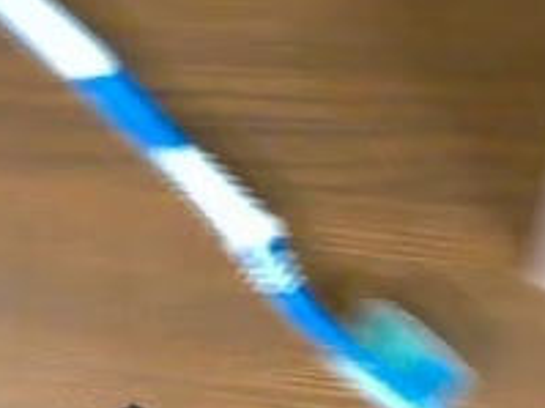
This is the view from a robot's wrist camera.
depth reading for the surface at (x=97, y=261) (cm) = 27.7
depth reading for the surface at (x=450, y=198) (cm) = 26.6
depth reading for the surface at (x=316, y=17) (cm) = 27.1
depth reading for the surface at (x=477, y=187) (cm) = 26.5
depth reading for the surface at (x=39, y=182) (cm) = 28.0
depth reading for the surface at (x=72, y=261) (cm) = 27.8
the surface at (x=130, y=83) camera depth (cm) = 27.2
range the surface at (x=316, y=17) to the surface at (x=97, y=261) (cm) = 9.9
